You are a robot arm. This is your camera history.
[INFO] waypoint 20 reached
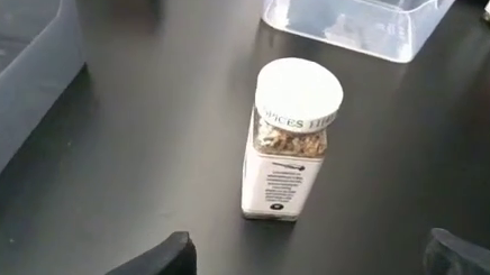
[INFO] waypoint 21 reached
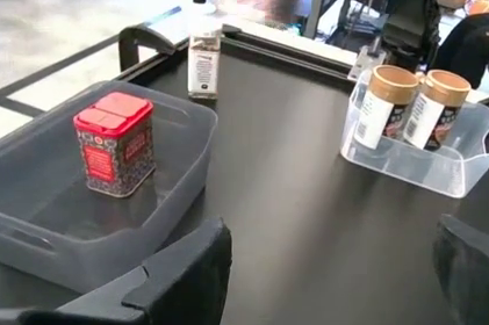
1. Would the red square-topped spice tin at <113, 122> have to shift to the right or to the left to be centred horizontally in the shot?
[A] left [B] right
B
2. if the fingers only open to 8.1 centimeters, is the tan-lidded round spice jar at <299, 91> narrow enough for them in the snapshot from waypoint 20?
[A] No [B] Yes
B
